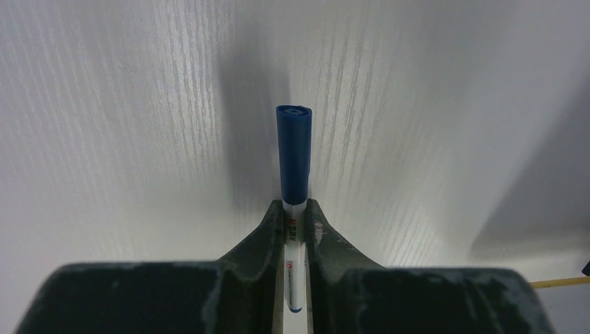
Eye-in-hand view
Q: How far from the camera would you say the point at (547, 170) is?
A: 159 millimeters
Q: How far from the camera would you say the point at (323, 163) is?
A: 138 millimeters
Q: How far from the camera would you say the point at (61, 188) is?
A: 128 millimeters
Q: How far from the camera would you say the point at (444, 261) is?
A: 189 millimeters
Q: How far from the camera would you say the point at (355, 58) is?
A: 115 millimeters
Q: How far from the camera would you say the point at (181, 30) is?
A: 103 millimeters
